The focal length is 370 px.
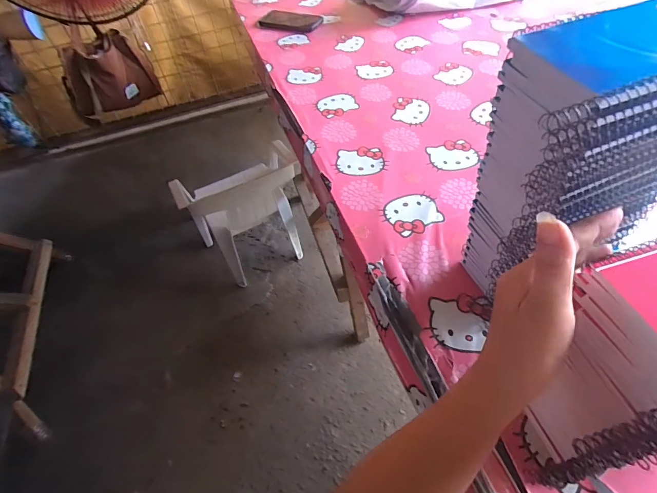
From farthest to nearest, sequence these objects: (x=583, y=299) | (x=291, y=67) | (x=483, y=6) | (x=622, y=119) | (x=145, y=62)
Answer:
(x=145, y=62), (x=483, y=6), (x=291, y=67), (x=583, y=299), (x=622, y=119)

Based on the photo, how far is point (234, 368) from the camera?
1.295m

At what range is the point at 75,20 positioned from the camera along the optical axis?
104.8 centimetres

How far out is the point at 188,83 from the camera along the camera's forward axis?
1542 mm

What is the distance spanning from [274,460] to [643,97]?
123.0 centimetres

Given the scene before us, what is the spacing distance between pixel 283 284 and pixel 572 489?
4.124 feet

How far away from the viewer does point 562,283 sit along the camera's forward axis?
21.3 cm

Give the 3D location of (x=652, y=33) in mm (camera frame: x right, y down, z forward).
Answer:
(210, -139, 240)

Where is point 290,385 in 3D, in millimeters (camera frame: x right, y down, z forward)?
(-129, 476, 1261)

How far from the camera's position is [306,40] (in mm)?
917

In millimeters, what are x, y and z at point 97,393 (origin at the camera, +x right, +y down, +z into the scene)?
(-814, 519, 1304)

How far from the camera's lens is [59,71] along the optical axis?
1.277 m

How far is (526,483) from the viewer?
32.6cm

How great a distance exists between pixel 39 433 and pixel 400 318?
123.5 centimetres

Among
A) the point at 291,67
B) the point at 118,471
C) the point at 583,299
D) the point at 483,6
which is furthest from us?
the point at 118,471

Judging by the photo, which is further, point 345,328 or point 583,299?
point 345,328

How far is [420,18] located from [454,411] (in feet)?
3.219

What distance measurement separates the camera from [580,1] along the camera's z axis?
944 mm

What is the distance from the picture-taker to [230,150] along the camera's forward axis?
1.614 metres

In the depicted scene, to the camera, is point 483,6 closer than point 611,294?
No

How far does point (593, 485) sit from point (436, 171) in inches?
16.85

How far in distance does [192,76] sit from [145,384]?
4.067ft

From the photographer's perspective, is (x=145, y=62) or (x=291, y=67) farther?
(x=145, y=62)
